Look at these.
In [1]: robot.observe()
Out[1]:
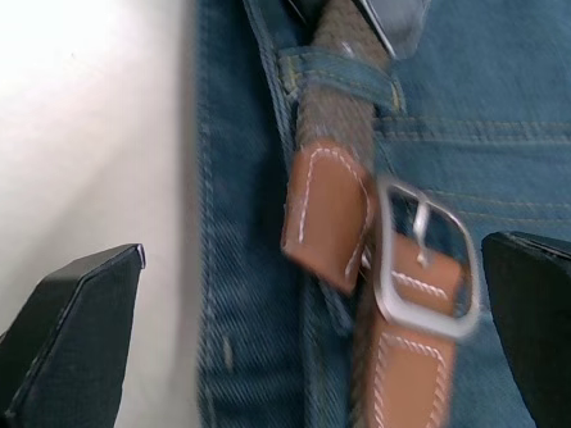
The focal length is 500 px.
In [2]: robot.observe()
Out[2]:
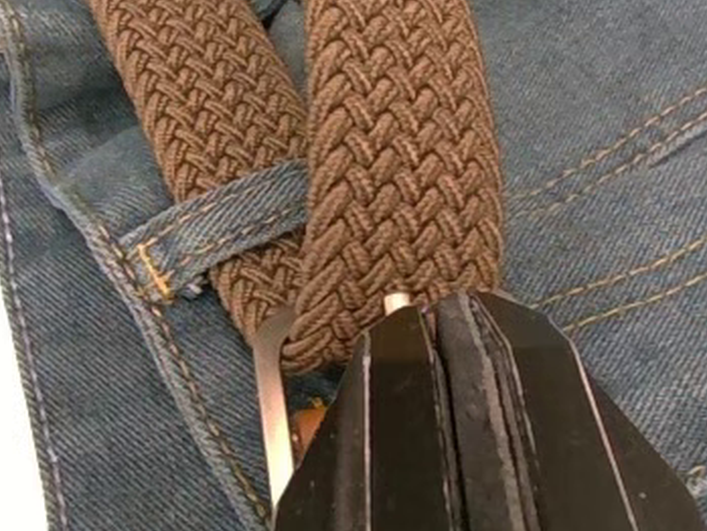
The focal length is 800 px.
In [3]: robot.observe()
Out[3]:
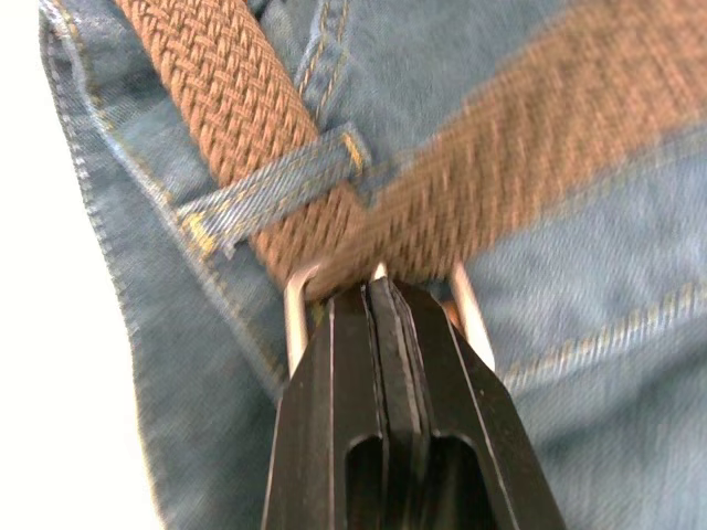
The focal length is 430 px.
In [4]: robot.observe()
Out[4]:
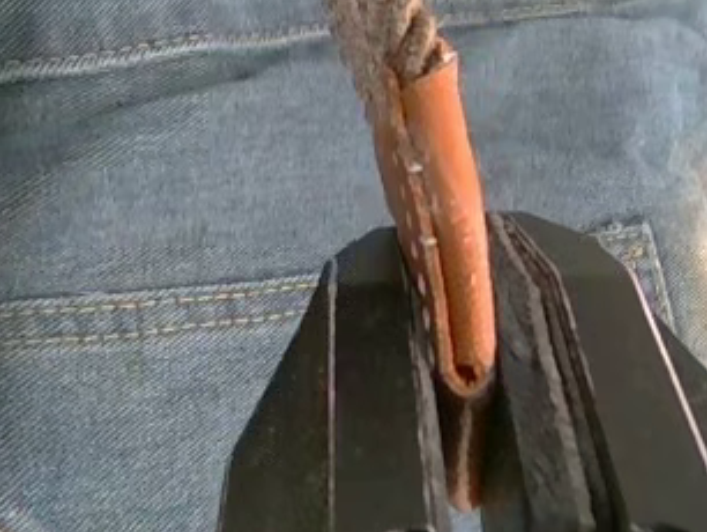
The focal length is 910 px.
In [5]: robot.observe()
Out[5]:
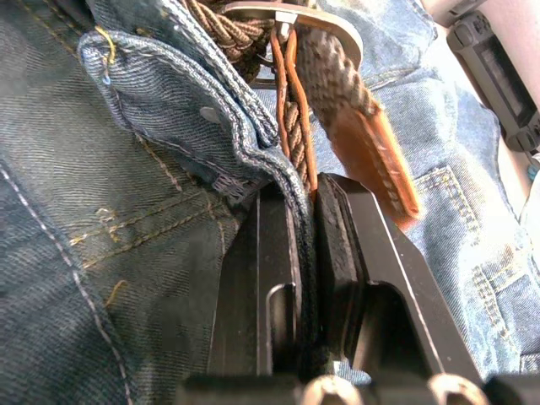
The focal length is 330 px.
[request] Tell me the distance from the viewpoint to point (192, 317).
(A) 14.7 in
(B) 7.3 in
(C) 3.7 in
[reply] (C)
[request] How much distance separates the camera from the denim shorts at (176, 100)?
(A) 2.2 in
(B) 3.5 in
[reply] (B)
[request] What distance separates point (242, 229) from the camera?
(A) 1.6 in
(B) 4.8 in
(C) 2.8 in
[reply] (C)
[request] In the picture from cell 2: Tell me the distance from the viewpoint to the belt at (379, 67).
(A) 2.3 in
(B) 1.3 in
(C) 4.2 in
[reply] (C)
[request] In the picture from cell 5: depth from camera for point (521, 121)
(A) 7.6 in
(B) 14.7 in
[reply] (B)
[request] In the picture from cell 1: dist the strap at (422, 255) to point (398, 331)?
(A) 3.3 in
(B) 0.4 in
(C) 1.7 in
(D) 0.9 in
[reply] (D)
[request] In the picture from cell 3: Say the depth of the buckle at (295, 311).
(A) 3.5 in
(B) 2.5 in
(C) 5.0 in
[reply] (A)
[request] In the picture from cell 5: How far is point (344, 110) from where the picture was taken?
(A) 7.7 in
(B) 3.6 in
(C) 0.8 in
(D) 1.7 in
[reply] (B)
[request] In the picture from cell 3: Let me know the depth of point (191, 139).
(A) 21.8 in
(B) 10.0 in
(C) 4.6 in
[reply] (C)
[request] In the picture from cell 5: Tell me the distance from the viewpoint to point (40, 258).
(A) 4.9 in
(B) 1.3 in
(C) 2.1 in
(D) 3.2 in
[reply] (D)
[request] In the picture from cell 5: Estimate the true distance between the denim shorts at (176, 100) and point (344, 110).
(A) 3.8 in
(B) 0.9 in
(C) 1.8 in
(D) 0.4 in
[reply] (C)
